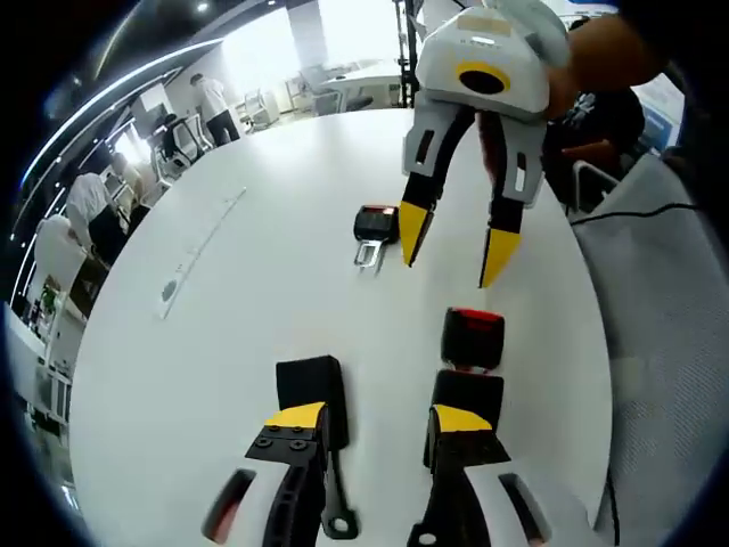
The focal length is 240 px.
Between the point at [381, 82] and the point at [262, 100], the more distant from the lens is the point at [262, 100].
The range from the camera to the point at [417, 396] is 17.8 cm.
The camera sees the point at [283, 354] at a depth of 20.9 cm.
